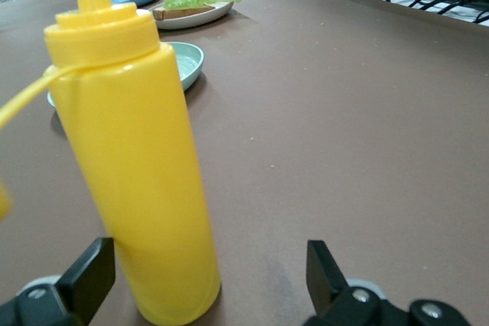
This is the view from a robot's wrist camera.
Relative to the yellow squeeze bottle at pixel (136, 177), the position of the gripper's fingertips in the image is lower.
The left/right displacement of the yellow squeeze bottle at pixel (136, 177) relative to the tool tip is 2 cm to the left.
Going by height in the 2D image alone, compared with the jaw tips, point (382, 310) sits lower.
